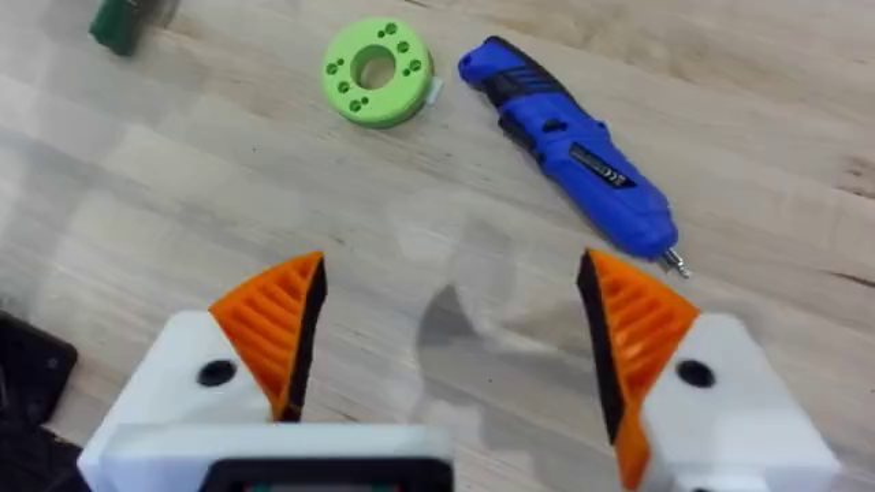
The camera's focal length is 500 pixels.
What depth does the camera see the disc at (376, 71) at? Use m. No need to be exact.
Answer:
0.42 m.
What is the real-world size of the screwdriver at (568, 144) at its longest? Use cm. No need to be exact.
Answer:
It comes to about 22 cm.
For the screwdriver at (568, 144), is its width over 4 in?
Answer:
no
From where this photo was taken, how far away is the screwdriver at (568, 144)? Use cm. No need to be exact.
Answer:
Around 35 cm.
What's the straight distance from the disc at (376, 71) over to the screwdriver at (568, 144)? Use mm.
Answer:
I'd say 176 mm.
